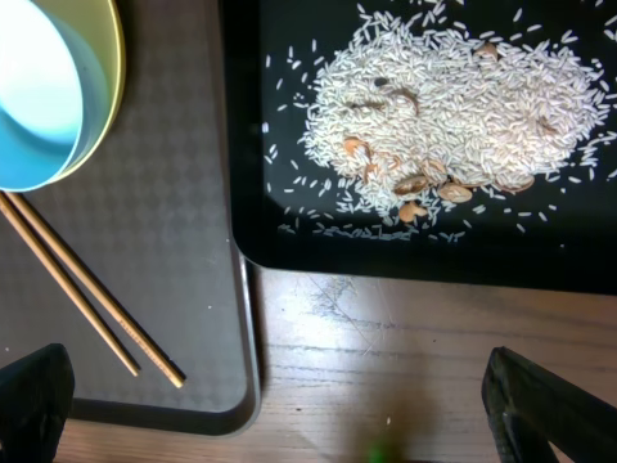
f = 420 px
Is the black tray near (608,248) located at the right of the gripper, in this picture? (Y/N)
Y
I need the approach-axis distance from the fingertips to the black tray near (608,248). Tell me briefly.
About 14.4 centimetres along the axis.
